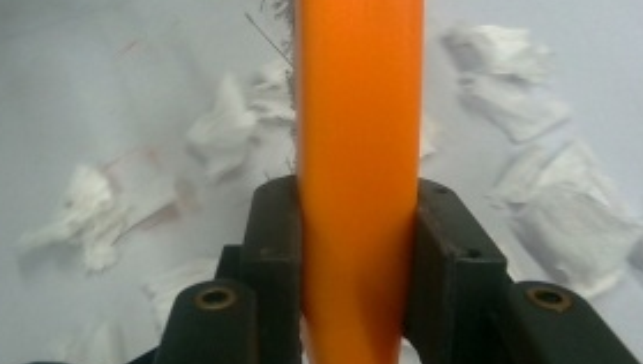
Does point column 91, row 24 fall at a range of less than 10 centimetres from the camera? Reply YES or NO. NO
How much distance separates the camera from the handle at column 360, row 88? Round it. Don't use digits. Nine centimetres
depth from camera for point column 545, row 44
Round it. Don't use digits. Twenty-nine centimetres
